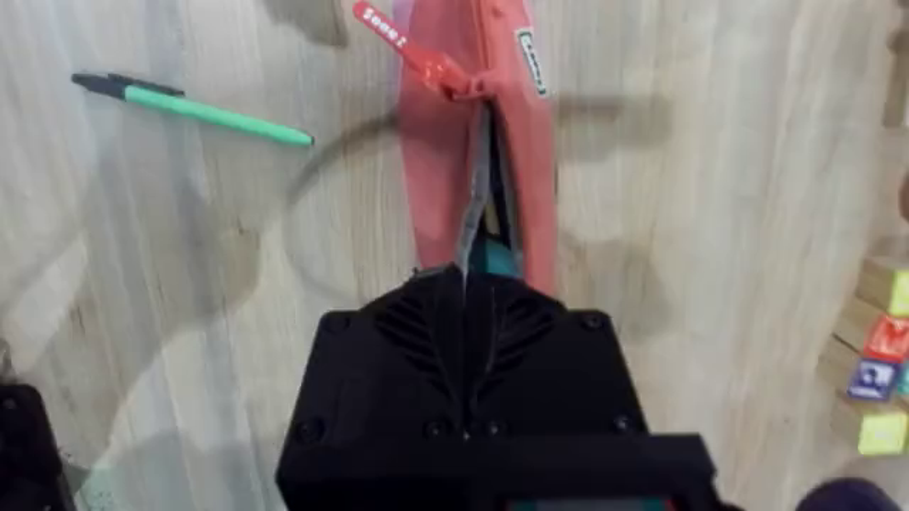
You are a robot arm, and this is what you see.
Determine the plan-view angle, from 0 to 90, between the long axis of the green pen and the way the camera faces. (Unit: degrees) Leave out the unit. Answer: 80
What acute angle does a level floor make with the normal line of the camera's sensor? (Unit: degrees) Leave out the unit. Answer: 72
